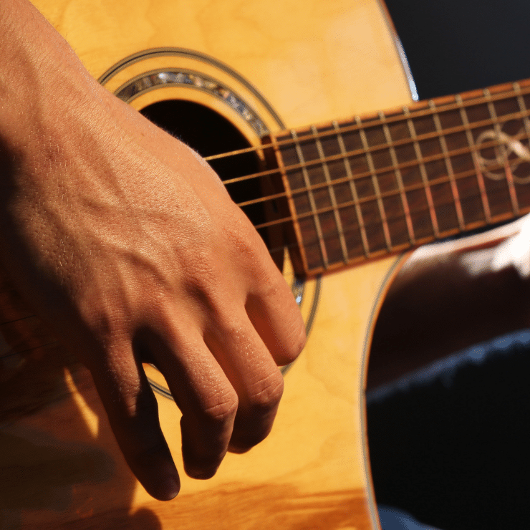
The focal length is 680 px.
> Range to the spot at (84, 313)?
The depth is 18.9 cm.
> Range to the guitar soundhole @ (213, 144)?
The depth is 28.9 cm.
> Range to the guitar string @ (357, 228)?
The depth is 28.4 cm.
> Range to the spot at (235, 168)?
The depth is 29.2 cm.
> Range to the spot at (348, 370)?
The depth is 27.9 cm.
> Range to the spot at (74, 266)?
The depth is 18.9 cm.
